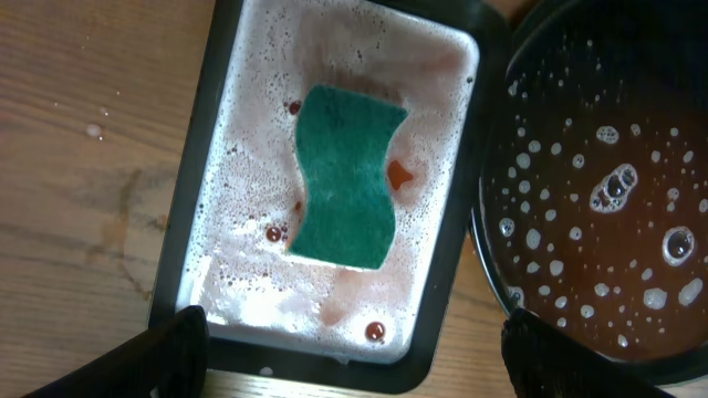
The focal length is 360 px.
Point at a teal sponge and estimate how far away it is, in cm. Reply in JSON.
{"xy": [345, 178], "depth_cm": 23.7}
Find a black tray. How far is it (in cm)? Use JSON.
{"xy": [483, 237], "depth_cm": 28.0}
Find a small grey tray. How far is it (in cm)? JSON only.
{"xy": [190, 156], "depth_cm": 24.1}
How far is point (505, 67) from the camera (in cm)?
27.0
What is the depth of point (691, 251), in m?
0.314
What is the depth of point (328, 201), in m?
0.239
